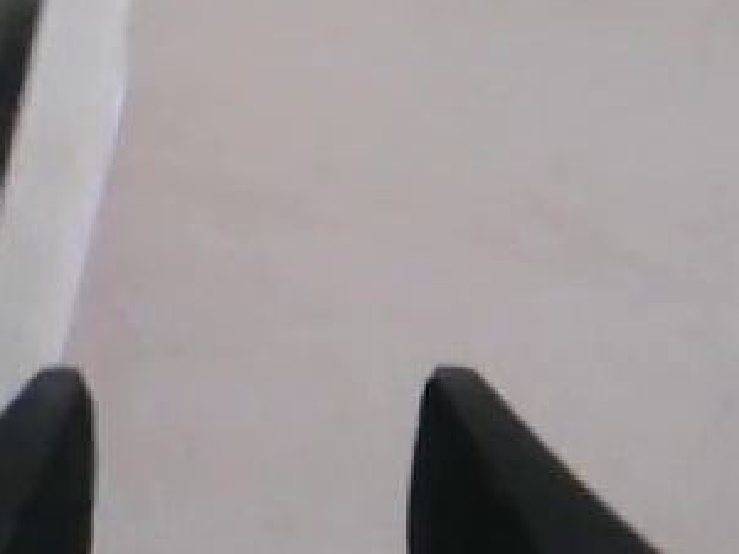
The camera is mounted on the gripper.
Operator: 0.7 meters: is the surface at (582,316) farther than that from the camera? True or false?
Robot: False.
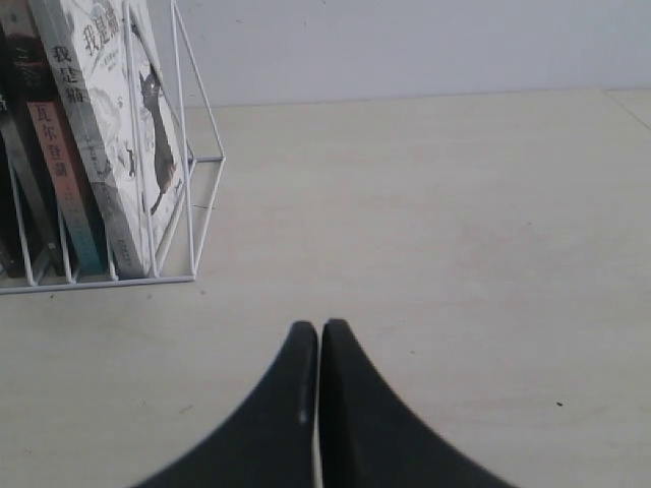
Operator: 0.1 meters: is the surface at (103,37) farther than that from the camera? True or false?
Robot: True.
